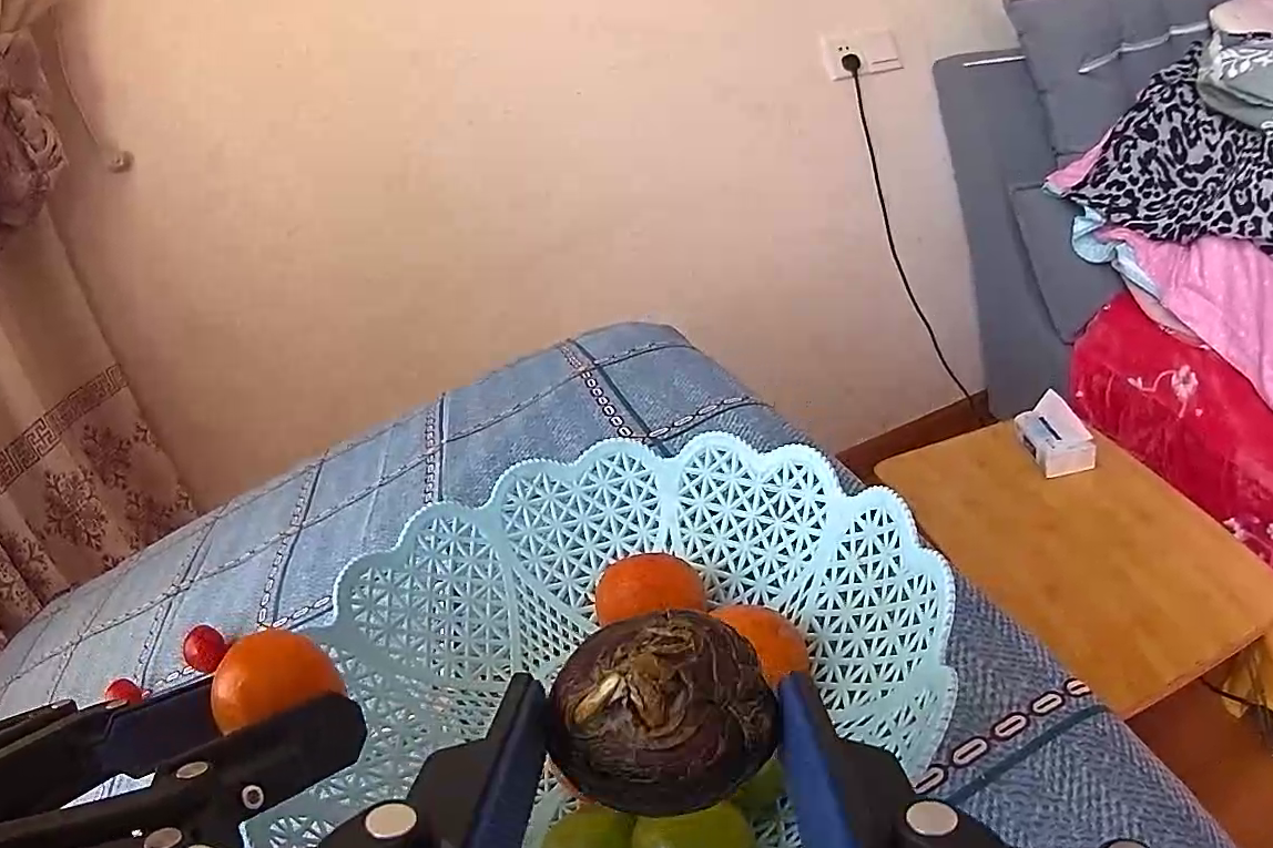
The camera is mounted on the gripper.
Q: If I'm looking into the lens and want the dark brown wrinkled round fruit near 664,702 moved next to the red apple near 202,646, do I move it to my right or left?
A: right
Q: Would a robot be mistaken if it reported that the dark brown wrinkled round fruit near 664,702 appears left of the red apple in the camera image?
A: yes
